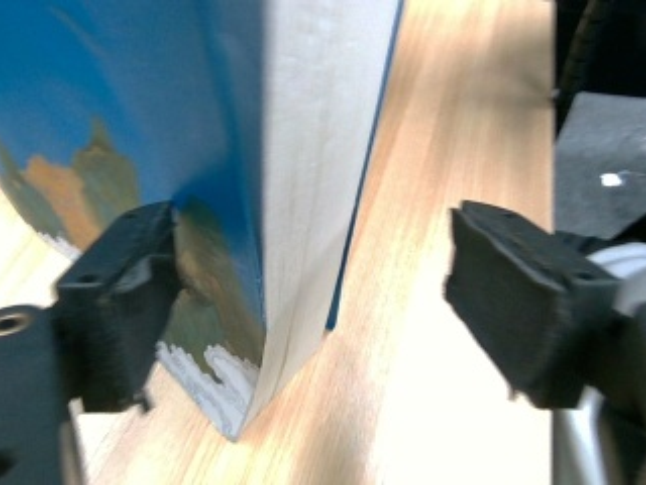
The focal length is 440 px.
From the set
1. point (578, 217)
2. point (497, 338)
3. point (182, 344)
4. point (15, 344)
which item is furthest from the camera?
point (578, 217)

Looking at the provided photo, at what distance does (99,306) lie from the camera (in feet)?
0.218

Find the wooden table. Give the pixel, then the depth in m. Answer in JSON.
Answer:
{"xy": [453, 182], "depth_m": 0.227}

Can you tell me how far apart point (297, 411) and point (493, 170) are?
16.0 centimetres

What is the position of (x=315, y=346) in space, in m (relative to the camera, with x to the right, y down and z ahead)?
(-0.003, 0.039, 0.163)

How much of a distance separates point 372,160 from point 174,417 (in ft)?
0.507

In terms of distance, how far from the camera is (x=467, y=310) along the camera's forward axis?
9.6 centimetres

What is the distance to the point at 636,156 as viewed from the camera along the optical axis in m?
1.251

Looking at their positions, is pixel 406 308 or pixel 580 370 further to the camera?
pixel 406 308

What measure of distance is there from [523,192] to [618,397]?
0.579 feet

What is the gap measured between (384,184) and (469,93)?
0.335 feet

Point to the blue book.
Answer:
(192,152)

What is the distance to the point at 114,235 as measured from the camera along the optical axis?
0.269ft

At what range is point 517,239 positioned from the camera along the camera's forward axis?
8.2 centimetres

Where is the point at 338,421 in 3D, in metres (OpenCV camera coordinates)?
(0.005, 0.061, 0.151)

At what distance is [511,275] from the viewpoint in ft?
0.262

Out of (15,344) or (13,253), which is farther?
(13,253)

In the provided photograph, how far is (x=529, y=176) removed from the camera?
23.4 centimetres

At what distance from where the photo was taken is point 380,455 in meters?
0.146
